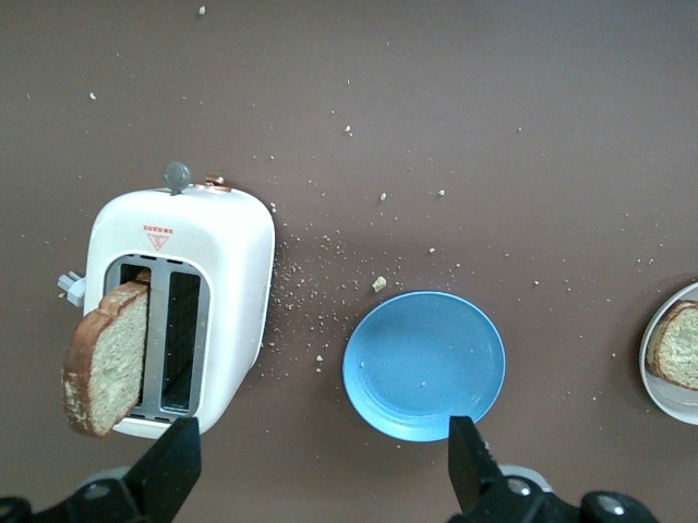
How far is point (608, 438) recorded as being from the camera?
0.560 metres

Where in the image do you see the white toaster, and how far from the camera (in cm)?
(236, 256), 35.4 cm

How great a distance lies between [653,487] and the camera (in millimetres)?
576

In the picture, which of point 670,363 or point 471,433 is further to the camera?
point 670,363

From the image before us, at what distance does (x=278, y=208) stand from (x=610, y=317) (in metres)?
0.431

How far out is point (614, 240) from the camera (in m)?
0.505

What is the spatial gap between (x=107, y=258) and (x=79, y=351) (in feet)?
0.283

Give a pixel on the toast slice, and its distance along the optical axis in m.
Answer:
(107, 360), 0.310 m

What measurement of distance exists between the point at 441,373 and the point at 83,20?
0.572 meters

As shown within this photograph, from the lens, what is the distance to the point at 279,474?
567 millimetres

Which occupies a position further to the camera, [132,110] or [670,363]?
[670,363]

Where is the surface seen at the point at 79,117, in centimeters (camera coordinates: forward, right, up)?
(47.0, -30.7, 16.8)

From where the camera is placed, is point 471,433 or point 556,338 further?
point 556,338

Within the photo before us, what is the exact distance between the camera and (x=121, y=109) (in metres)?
0.469

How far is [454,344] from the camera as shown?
0.523 metres

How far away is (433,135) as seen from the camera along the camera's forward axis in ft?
1.571

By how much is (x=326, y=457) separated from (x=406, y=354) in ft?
0.591

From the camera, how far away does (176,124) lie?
0.473 meters

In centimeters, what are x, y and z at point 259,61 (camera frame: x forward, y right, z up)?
(46.1, -10.3, 22.5)
